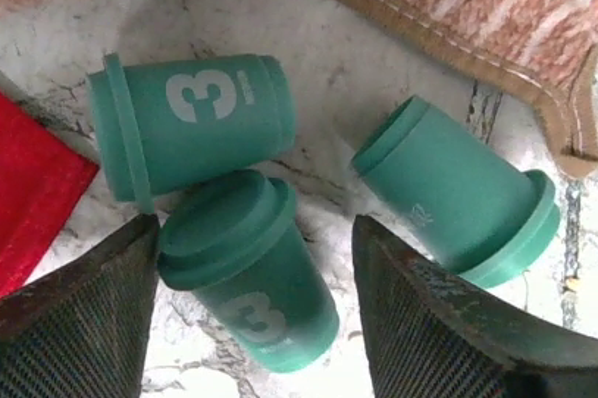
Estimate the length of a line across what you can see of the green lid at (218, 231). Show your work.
Physical size ≈ 3.5 cm
Opposite edges: (160, 273), (286, 183)
Size in the image = √((286 − 160)² + (273 − 183)²) = 155 px
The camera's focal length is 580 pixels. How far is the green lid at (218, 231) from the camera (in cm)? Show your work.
Distance from the camera = focal length × physical size / size in the image = 580 × 3.5 / 155 = 13.1 cm
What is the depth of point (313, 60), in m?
0.152
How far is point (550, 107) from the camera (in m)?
0.150
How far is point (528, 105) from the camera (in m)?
0.159
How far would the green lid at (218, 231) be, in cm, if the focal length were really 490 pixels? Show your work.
Distance from the camera = focal length × physical size / size in the image = 490 × 3.5 / 155 = 11.1 cm
